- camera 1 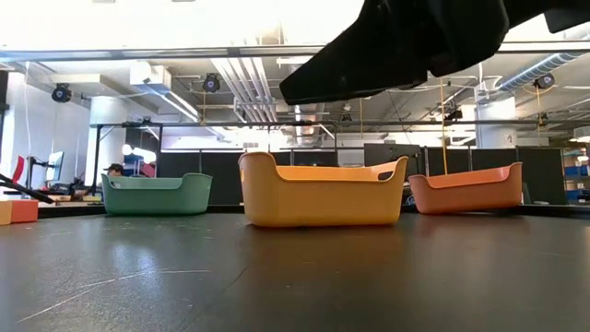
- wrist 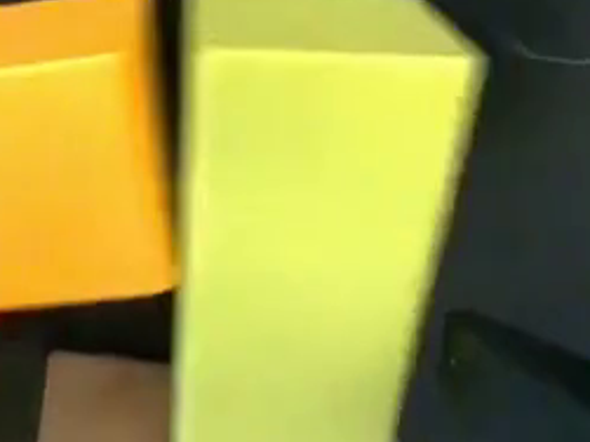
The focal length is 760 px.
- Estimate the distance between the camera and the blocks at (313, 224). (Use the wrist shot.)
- Around 0.080 m.
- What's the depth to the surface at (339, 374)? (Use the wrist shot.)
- The camera is 0.090 m from the surface at (339, 374).
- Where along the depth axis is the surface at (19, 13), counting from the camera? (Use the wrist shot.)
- 0.093 m.
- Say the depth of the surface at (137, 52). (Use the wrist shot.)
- It's roughly 0.074 m from the lens.
